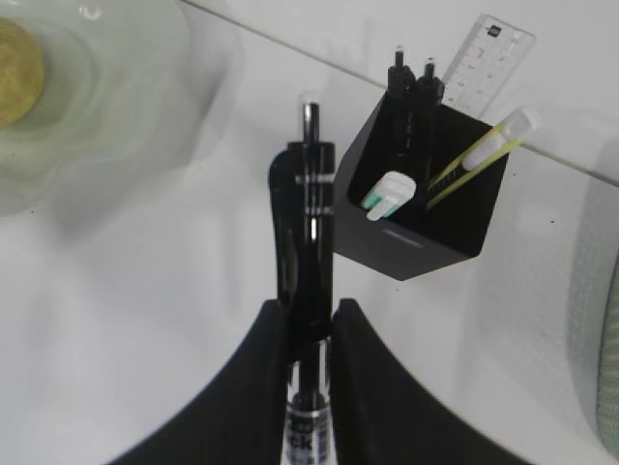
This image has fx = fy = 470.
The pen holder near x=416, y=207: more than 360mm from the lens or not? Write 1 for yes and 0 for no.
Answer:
0
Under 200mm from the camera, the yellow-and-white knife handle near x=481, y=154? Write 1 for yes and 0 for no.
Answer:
0
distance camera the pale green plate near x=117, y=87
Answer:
Close to 332mm.
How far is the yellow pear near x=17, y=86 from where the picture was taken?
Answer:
Around 286mm.
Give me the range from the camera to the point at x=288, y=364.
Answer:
The camera is 105mm from the point at x=288, y=364.
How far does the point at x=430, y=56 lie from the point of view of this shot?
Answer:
It's 381mm away.
